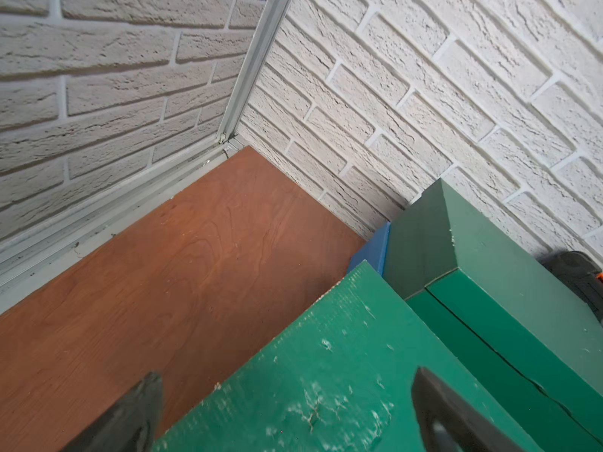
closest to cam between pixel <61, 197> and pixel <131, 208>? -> pixel <61, 197>
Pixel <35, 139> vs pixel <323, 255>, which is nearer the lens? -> pixel <35, 139>
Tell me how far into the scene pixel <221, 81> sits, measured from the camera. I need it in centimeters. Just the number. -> 50.0
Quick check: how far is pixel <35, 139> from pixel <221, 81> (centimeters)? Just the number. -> 33.0
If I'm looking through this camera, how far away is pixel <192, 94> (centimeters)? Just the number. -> 44.4
